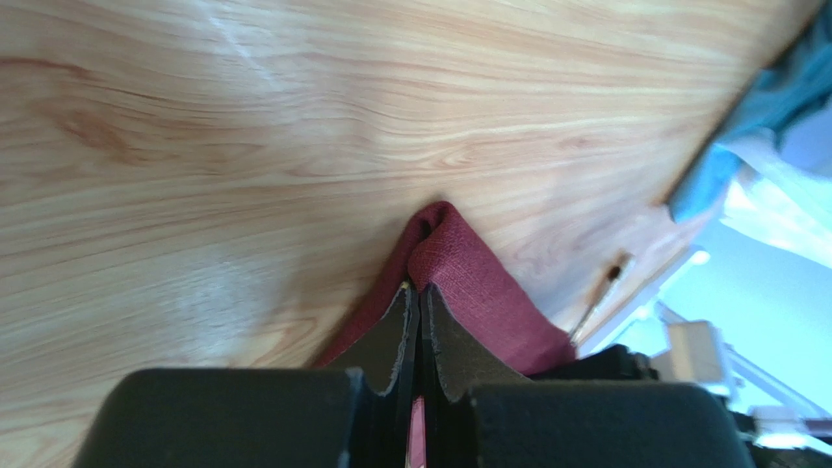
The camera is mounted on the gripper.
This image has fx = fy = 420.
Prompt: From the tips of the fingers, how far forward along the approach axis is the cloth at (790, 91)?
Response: 0.228 metres

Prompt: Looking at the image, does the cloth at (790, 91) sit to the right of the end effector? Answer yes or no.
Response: yes

